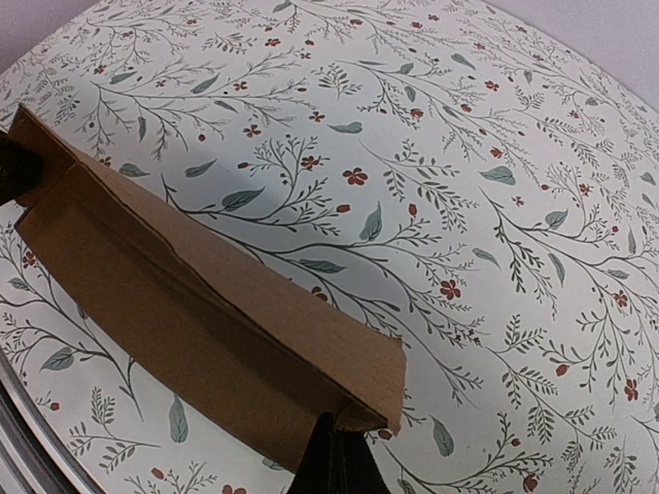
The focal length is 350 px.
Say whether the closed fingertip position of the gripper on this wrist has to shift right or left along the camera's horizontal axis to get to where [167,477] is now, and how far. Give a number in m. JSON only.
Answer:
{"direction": "left", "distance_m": 0.097}

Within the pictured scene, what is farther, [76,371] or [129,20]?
[129,20]

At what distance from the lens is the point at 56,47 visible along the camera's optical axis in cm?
34.5

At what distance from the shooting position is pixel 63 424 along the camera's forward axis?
16.3 cm

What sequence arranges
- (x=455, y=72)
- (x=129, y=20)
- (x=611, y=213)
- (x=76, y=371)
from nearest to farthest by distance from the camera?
(x=76, y=371) < (x=611, y=213) < (x=455, y=72) < (x=129, y=20)

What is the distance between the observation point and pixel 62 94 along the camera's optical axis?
0.970 ft

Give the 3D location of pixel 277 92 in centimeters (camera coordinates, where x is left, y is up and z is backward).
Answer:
(4.8, 13.7, -29.2)

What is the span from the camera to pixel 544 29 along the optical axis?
39.8 cm

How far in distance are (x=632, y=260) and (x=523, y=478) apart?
0.698ft

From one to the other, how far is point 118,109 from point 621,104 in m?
0.61

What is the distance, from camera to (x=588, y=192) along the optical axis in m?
0.26

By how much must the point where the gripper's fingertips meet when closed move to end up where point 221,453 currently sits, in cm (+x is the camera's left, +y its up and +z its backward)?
(6.3, -6.6, -7.6)

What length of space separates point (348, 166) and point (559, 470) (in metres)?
0.27

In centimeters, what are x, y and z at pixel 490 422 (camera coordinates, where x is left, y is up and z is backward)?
(-9.8, -10.9, -18.2)

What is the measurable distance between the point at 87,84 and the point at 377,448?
1.442 feet

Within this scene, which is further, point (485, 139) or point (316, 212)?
point (485, 139)

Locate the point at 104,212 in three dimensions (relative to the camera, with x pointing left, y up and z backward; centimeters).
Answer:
(9.5, 1.4, -12.6)

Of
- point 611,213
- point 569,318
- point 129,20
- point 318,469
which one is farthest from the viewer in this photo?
point 129,20

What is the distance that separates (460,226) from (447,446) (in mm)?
148

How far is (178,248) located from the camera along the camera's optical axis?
115 mm

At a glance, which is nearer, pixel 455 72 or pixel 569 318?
pixel 569 318

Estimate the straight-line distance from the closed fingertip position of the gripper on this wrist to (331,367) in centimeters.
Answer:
1.8

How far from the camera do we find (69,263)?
0.387ft

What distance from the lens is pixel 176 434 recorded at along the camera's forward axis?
0.562 feet

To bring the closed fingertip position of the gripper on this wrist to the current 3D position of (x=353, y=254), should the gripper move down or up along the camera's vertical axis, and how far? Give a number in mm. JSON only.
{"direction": "up", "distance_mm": 46}

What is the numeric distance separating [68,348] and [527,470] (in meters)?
0.31

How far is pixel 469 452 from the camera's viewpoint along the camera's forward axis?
17.4 cm
